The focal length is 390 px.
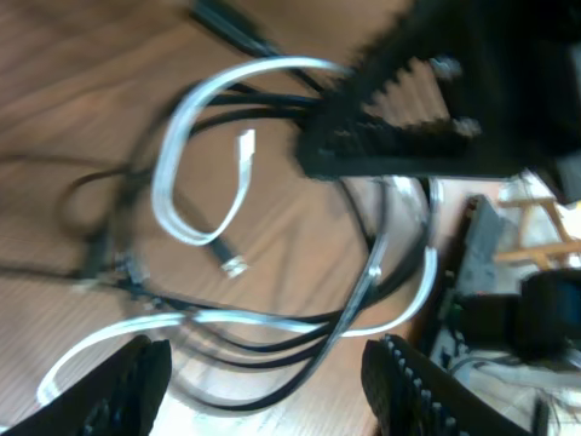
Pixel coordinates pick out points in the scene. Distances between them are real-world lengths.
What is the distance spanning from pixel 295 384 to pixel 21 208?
253 millimetres

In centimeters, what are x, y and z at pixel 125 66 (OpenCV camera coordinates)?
(-13.1, -12.0, 30.2)

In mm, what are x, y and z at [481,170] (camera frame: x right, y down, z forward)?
(61, -15, 129)

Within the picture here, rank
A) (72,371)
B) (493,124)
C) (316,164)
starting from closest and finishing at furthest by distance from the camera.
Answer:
1. (493,124)
2. (316,164)
3. (72,371)

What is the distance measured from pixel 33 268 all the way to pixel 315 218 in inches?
9.65

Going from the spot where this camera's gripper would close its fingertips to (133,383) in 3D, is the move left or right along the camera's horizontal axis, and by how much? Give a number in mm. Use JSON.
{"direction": "left", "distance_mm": 26}

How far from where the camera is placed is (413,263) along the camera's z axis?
18.74 inches

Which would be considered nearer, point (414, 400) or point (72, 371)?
point (414, 400)

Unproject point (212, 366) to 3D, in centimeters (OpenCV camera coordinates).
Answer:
(-6.0, 11.4, 29.9)

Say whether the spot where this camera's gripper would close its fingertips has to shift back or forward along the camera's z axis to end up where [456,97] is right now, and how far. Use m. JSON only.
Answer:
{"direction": "forward", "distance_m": 0.028}

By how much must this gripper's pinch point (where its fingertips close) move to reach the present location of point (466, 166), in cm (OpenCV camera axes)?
(6.3, -5.0, 3.5)

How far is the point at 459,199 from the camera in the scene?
567mm

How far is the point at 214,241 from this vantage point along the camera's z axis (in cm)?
32.1

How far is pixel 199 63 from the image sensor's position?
0.345m

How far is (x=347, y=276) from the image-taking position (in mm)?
407

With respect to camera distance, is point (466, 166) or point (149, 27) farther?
point (149, 27)

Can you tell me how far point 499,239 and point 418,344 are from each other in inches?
9.33

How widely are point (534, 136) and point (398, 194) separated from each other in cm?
37.8

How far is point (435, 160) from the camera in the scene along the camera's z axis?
5.38 inches

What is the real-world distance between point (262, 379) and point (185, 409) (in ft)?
0.222

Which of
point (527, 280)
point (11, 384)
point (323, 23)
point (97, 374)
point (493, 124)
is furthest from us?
point (323, 23)

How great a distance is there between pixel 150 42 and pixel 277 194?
17.0 centimetres

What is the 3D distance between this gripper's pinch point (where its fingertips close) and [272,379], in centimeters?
25.5

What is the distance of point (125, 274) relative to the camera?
27.3 cm

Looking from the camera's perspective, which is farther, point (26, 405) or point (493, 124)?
point (26, 405)

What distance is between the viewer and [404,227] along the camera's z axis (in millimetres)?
481

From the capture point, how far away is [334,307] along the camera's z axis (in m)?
0.388
